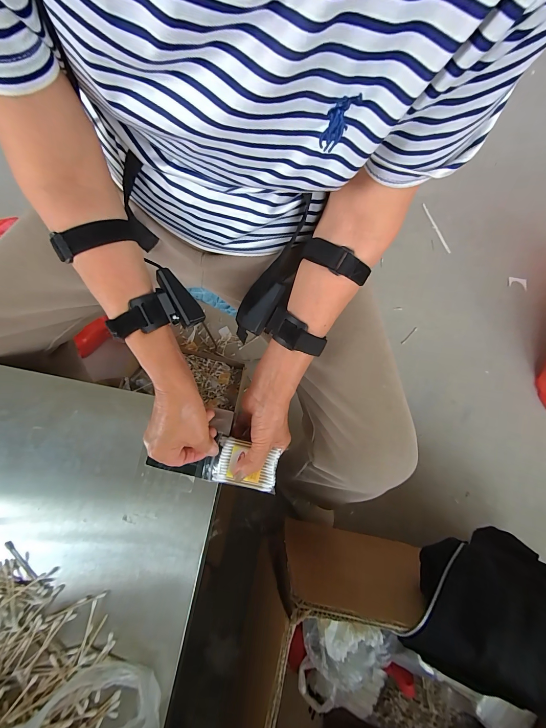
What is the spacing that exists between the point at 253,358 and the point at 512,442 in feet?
2.727

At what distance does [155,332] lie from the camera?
1.015 feet

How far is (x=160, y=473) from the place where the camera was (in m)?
0.403

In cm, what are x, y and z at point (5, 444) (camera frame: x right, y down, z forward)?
(-36.1, 10.8, 40.5)

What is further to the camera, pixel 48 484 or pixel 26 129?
pixel 48 484

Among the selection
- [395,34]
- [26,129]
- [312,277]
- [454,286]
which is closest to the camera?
[395,34]

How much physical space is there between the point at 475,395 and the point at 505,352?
0.520ft

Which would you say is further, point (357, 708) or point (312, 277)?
point (357, 708)

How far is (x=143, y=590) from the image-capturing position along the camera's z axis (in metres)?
0.370

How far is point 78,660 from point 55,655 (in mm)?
29

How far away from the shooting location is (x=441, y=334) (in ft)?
3.219

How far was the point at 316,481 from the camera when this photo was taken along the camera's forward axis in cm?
53.2

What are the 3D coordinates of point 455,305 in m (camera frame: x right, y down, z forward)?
(0.597, -0.191, 0.980)

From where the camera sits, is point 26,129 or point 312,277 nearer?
point 26,129

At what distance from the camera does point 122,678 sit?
33.9cm

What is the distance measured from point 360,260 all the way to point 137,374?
74.8cm

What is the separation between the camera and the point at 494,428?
918 mm

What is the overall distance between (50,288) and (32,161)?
0.210 m

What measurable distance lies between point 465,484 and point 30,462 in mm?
1018

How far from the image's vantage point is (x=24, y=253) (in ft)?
1.285

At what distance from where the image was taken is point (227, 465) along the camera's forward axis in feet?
1.290

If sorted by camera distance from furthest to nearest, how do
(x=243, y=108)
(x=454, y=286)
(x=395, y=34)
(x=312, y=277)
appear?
(x=454, y=286) > (x=312, y=277) > (x=243, y=108) > (x=395, y=34)

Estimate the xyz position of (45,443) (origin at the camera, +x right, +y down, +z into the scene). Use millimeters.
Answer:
(-310, 108, 409)
